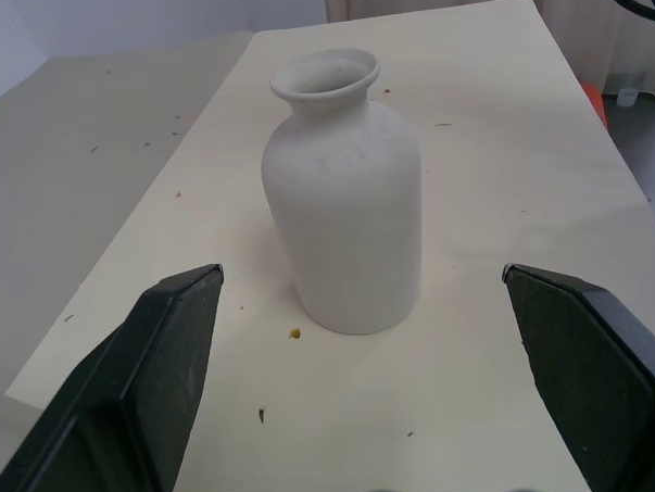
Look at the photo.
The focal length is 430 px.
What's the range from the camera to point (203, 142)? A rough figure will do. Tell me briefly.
In camera coordinates, point (203, 142) has a depth of 429 mm.
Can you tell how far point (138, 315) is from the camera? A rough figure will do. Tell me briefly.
The range from the camera to point (138, 315) is 72 mm.
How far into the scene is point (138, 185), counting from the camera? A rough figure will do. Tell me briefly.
The camera is separated from point (138, 185) by 393 mm.
